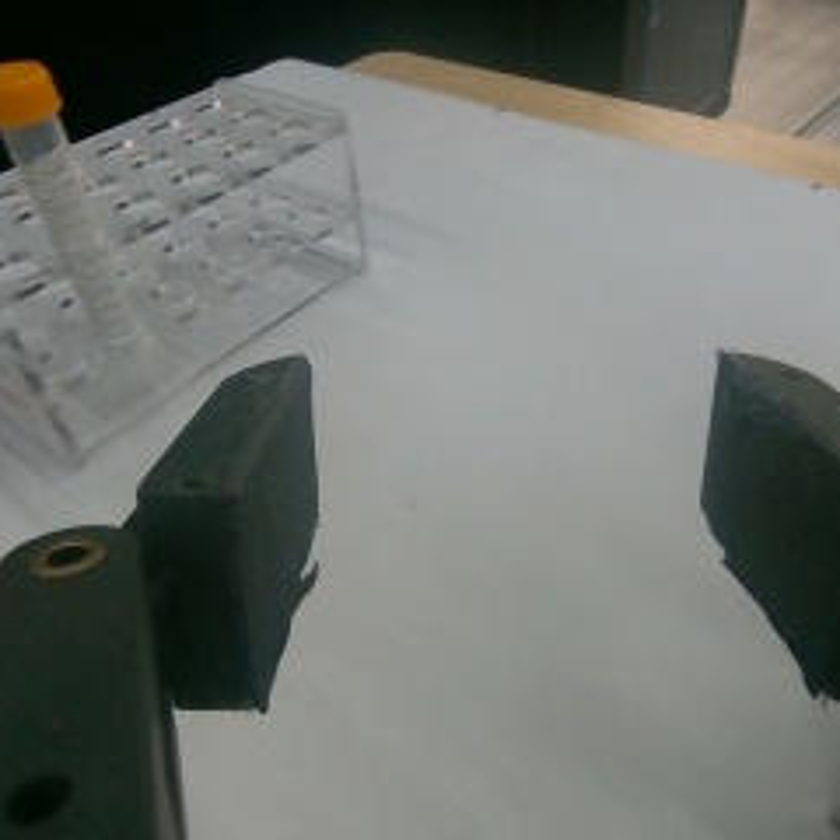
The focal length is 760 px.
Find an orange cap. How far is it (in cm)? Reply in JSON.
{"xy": [12, 89], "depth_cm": 20.7}
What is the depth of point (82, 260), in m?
0.246
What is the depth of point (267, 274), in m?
0.310
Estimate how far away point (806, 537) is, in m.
0.082
